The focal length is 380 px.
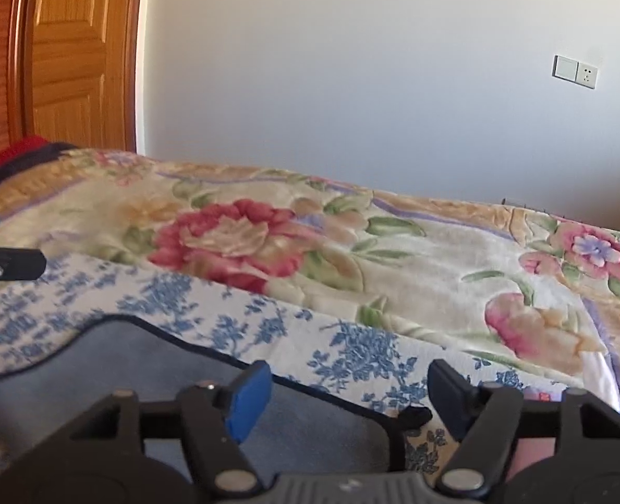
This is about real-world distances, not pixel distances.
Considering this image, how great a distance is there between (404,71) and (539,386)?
1246 millimetres

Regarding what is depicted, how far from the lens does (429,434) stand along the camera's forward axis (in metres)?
0.243

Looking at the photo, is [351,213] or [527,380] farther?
[351,213]

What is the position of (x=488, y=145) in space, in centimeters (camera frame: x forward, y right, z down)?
(124.0, 62.8, -39.0)

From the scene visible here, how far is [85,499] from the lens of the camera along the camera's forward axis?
0.146 ft

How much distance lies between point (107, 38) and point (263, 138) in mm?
903

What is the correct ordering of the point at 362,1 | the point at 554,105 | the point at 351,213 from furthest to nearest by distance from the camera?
the point at 362,1 → the point at 554,105 → the point at 351,213

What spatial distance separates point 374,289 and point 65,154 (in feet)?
2.737

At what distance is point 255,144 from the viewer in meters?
1.585

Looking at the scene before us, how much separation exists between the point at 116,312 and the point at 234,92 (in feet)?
4.530

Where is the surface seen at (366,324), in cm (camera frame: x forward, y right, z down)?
(36.9, 5.4, 7.1)

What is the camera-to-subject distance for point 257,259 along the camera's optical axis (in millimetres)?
510

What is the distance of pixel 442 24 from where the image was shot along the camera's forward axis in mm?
1127

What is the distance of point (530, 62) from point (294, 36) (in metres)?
0.876

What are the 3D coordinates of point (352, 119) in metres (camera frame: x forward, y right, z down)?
(1.396, 0.151, -0.502)

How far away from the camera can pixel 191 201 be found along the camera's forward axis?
27.10 inches

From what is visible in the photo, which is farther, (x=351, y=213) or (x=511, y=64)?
(x=511, y=64)

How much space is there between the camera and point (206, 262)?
19.25 inches

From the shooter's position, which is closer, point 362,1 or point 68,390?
point 68,390

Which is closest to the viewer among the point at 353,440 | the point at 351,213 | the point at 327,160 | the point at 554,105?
the point at 353,440

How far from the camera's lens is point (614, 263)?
515mm

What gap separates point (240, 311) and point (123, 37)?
5.640 feet

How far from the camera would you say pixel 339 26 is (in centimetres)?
126.4
